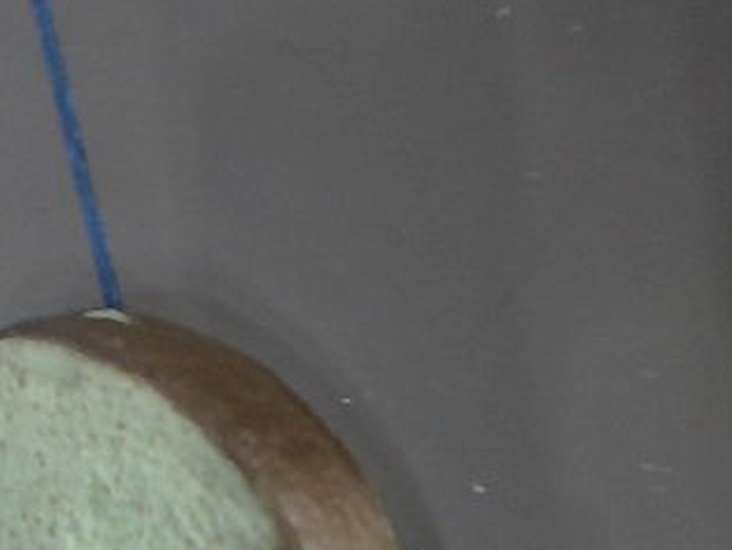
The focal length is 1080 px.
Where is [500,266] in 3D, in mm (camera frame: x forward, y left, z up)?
(260, -31, 2)

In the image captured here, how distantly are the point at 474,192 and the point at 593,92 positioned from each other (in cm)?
3.9

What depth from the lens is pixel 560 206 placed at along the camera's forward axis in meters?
0.246

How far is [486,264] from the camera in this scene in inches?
10.34

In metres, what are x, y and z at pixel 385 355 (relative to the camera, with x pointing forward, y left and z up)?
(0.290, -0.005, -0.021)

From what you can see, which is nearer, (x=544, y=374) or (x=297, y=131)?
(x=544, y=374)

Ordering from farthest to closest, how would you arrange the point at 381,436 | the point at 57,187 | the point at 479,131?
the point at 57,187
the point at 381,436
the point at 479,131

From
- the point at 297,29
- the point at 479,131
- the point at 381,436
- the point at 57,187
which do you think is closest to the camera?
the point at 479,131

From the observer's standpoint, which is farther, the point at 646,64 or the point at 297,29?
the point at 297,29

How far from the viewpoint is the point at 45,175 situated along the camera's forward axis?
1.184 feet

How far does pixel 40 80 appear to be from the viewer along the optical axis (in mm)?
348

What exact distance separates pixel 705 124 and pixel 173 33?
15.2cm

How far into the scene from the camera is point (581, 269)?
0.248 m

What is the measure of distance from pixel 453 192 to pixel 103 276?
0.146 m

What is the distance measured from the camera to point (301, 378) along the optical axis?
1.024 ft

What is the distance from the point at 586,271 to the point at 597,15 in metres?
0.056

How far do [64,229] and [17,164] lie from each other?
0.031 metres

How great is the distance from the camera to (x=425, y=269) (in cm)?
27.4

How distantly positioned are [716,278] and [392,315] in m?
0.085

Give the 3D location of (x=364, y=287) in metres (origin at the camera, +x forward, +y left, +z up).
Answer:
(0.287, 0.001, -0.003)

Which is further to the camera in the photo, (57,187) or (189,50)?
(57,187)

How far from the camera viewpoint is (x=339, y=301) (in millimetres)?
295

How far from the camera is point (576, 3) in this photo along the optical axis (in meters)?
0.230
